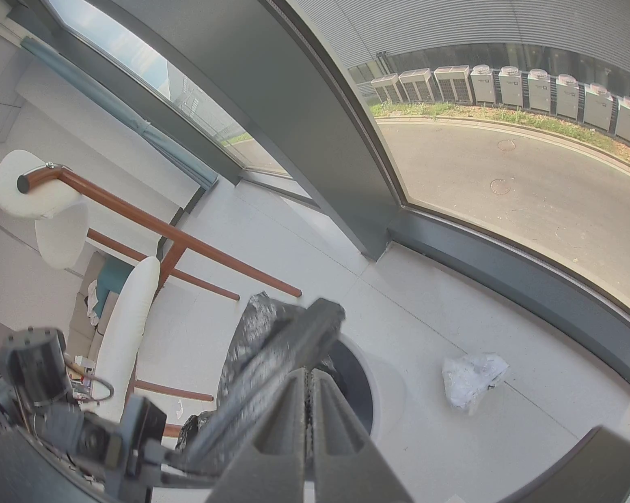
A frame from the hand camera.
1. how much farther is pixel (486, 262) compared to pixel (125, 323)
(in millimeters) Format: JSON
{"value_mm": 74}
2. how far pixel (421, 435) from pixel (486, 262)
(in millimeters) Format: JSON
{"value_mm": 354}
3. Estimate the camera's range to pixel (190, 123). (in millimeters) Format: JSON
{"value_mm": 1237}
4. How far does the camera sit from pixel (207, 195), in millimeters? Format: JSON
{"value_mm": 2165}
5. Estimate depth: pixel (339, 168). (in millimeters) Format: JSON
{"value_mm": 364}
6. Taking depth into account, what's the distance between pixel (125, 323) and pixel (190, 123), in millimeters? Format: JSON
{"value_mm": 1530}
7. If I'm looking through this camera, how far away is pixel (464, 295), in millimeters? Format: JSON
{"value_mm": 381}
